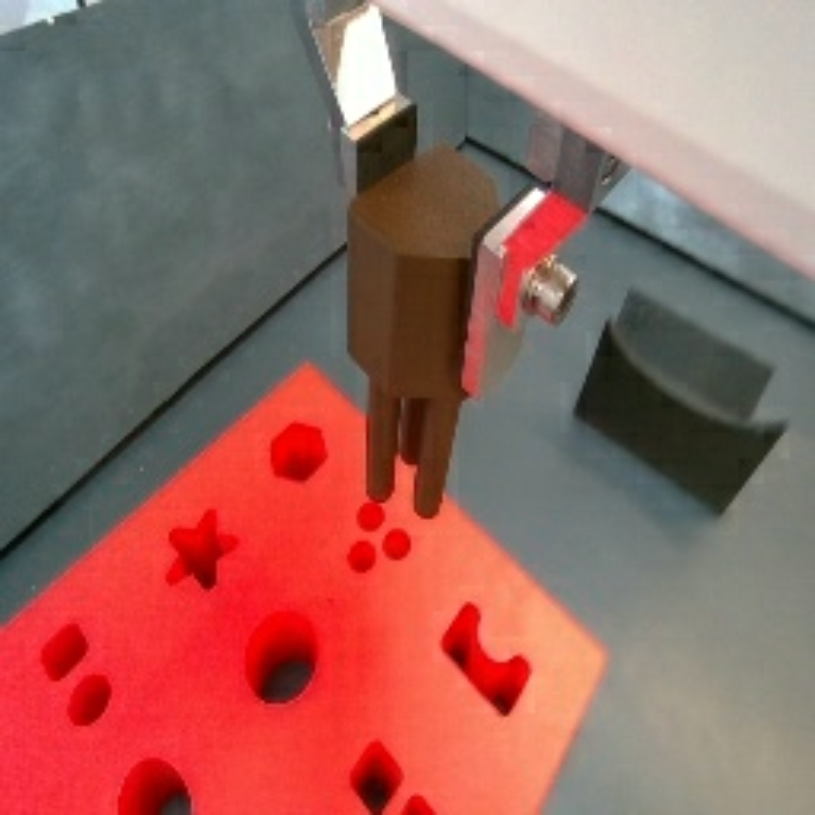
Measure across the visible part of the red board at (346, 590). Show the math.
Actual span ≈ 25.8 cm
Opposite edges: (49, 590), (542, 590)
Apparent span = 542 - 49 = 493 px
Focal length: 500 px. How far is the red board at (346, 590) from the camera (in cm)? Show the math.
Distance from the camera = focal length × actual span / apparent span = 500 × 25.8 / 493 = 26.2 cm
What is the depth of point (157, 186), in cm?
37.9
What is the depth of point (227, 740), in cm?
22.3
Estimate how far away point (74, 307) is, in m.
0.34
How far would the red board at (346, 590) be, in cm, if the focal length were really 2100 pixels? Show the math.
Distance from the camera = focal length × actual span / apparent span = 2100 × 25.8 / 493 = 109.9 cm
